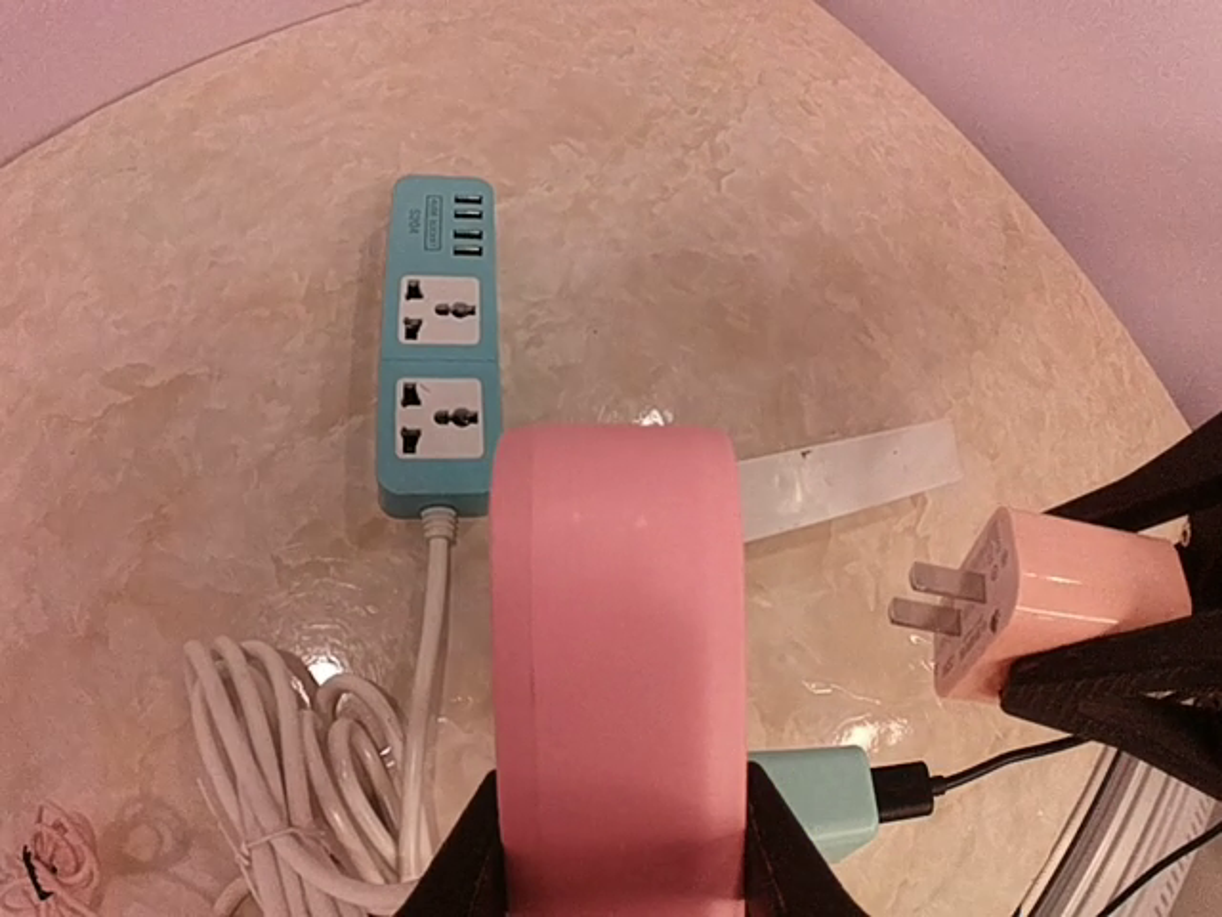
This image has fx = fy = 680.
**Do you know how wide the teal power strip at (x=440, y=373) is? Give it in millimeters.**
47 mm

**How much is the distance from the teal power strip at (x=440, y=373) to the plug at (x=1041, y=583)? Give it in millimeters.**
223 mm

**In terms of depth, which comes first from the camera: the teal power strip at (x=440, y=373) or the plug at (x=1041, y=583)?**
the plug

